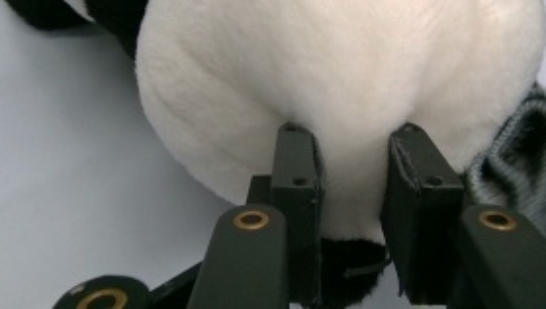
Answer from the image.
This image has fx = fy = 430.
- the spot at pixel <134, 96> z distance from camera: 8 inches.
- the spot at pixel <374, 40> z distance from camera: 3 inches.
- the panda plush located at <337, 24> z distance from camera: 3 inches.
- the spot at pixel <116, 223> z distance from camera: 7 inches.
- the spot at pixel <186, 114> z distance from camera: 4 inches.
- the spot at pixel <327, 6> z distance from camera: 3 inches.
